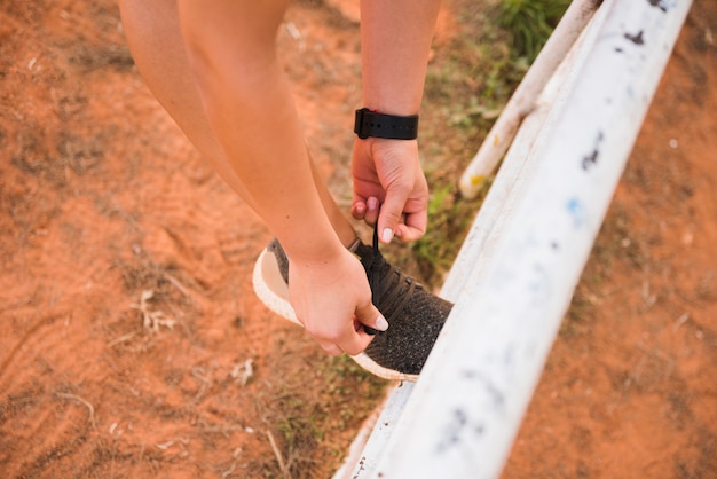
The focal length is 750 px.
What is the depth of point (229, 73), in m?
0.520
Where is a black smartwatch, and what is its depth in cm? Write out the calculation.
Pixel: (385, 125)
Edge pixels: (354, 123), (417, 128)
Span in pixels = √((417 - 354)² + (128 - 123)²) = 63 px
Physical span ≈ 6.5 cm
Depth = focal length × physical span / span in pixels = 750 × 6.5 / 63 = 77.4 cm
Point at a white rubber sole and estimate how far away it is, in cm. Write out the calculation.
Pixel: (284, 309)
Edge pixels: (253, 272), (412, 382)
Span in pixels = √((412 - 253)² + (382 - 272)²) = 193 px
Physical span ≈ 20.8 cm
Depth = focal length × physical span / span in pixels = 750 × 20.8 / 193 = 80.8 cm
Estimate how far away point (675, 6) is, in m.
0.533
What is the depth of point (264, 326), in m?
1.023
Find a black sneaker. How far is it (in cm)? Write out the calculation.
Pixel: (388, 298)
Edge pixels: (258, 261), (436, 337)
Span in pixels = √((436 - 258)² + (337 - 261)²) = 194 px
Physical span ≈ 20.4 cm
Depth = focal length × physical span / span in pixels = 750 × 20.4 / 194 = 78.9 cm
